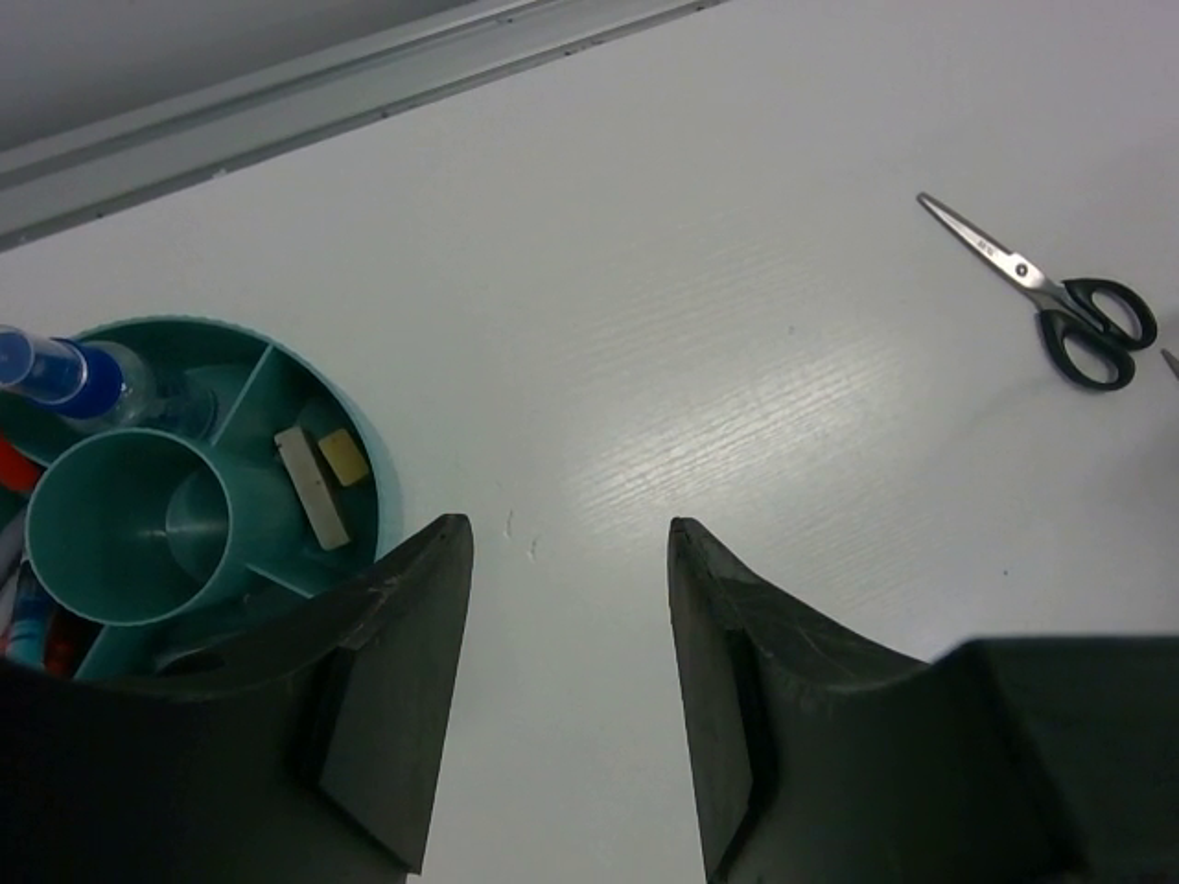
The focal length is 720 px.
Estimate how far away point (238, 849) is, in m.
0.061
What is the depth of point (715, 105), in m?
0.391
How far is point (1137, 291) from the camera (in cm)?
41.3
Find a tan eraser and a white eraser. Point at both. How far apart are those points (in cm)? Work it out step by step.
Tan eraser: at (345, 457), depth ≈ 29.1 cm
White eraser: at (312, 488), depth ≈ 29.5 cm
Gap across the image ≈ 2.0 cm
Depth gap = 29.5 − 29.1 = 0.4 cm
Distance = √(gap across the image² + depth gap²) = √(2.0² + 0.4²) = 2.0 cm
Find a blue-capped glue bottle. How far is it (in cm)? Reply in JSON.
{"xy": [65, 374], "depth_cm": 20.3}
